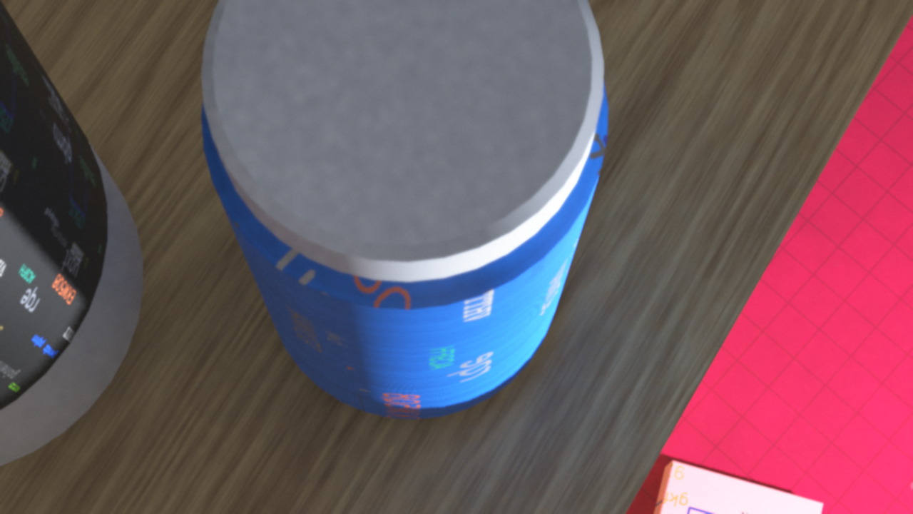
Question: Which one's nearer, point (590, 226) or the jar at (406, 182)?
Answer: the jar at (406, 182)

Question: Is it the case that point (252, 331) lies farther from the camera than point (789, 510)?
Answer: no

Question: Estimate, in the real 3D scene, the distance from point (249, 147) to the jar at (406, 182).
Answer: 2.4 cm

Question: Which is the more faraway one, point (391, 469) or point (249, 147)?
Answer: point (391, 469)

Question: Along the viewing direction, how far away is point (460, 383)?
Answer: 30.4 cm

Question: Range to point (659, 512)?
Answer: 85.9 cm

Question: How far apart, point to point, are point (789, 510) and point (460, 383)?
Answer: 59.8 cm

